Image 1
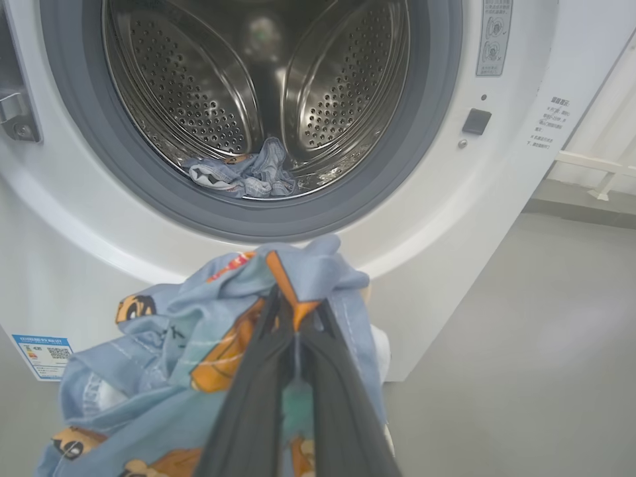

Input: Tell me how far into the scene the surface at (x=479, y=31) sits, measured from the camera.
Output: Looks like 24.1 cm.
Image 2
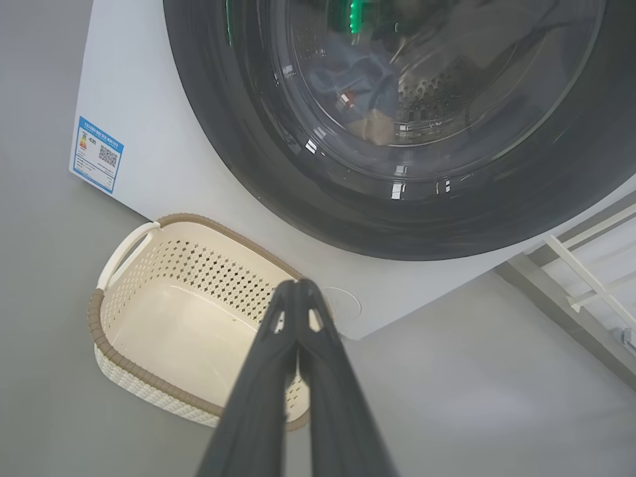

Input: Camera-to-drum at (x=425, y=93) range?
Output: About 38.8 cm from the camera.
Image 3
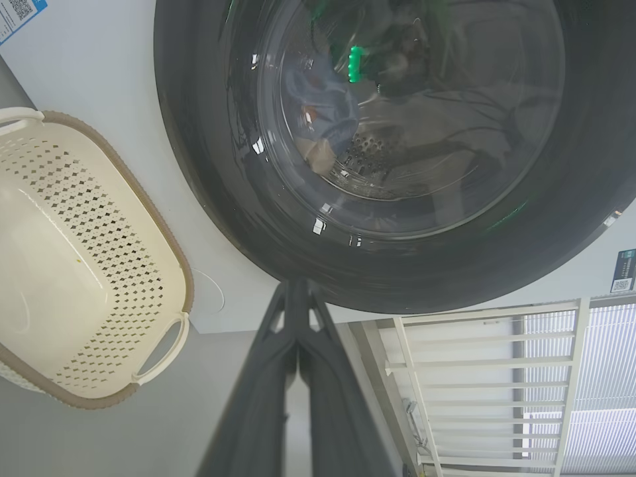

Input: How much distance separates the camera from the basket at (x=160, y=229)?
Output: It's 41.0 cm away.
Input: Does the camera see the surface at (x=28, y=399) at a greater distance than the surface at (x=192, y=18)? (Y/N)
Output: Y.
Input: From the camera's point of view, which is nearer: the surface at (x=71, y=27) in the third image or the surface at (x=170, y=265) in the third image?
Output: Going with the surface at (x=71, y=27) in the third image.
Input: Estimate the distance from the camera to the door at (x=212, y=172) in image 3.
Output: About 34.0 cm from the camera.
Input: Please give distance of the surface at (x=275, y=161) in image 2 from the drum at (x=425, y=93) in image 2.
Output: It comes to 20.1 cm.
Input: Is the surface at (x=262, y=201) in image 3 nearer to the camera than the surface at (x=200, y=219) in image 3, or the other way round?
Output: Pretty sure it's the surface at (x=262, y=201) in image 3.
